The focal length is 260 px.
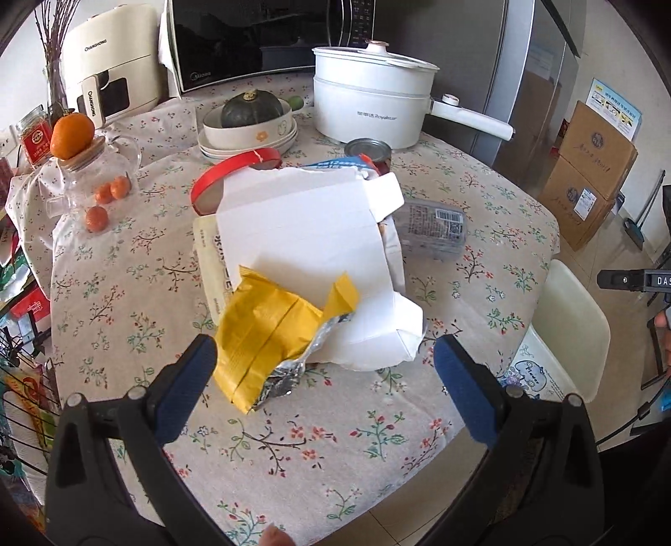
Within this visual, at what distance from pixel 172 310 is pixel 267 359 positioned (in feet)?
0.440

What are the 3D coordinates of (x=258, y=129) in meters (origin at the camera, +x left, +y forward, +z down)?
(0.097, 0.331, -0.197)

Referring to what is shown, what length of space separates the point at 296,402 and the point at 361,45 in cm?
68.5

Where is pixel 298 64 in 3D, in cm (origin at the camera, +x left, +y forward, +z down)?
(5.7, 44.2, -43.9)

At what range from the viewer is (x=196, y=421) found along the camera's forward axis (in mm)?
160

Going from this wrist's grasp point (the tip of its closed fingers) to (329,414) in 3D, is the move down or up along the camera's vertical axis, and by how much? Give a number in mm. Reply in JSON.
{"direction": "down", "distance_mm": 80}

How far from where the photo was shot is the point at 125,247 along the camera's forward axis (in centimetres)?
27.0

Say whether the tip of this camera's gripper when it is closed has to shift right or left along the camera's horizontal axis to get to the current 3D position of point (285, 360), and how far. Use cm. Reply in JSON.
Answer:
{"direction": "left", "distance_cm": 2.5}

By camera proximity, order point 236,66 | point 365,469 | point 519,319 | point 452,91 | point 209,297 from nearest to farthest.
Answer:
point 365,469, point 209,297, point 519,319, point 236,66, point 452,91

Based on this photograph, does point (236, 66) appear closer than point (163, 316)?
No

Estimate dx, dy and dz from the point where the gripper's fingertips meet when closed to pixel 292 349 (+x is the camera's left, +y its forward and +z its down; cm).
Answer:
(2.1, 3.2, 2.1)

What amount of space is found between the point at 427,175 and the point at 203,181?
0.344m

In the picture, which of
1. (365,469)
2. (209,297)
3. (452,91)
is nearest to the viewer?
(365,469)

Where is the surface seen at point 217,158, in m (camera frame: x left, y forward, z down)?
(0.167, 0.353, -0.164)

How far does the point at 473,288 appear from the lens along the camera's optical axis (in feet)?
0.821

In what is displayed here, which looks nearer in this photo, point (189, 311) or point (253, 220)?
point (253, 220)

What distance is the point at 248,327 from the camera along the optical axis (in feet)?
0.532

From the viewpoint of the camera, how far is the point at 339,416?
0.173 m

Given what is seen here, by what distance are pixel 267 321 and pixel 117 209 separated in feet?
1.203

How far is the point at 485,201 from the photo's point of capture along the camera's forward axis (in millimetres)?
358

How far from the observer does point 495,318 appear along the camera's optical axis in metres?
0.225

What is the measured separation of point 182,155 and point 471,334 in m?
0.544

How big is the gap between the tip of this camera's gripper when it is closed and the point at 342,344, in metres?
0.081

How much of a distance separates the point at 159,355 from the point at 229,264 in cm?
11.4

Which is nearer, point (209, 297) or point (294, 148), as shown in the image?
point (209, 297)

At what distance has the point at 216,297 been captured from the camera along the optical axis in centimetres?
19.9

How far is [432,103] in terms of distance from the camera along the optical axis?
1.301ft
